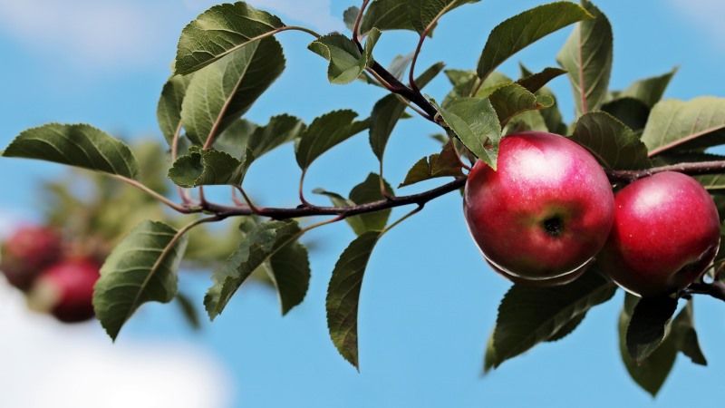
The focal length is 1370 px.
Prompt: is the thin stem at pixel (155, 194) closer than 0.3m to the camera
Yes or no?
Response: No.

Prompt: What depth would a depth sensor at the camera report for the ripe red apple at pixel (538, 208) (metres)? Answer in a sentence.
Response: I'd estimate 0.610m.

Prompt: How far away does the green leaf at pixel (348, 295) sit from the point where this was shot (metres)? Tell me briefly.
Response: Around 0.696m.

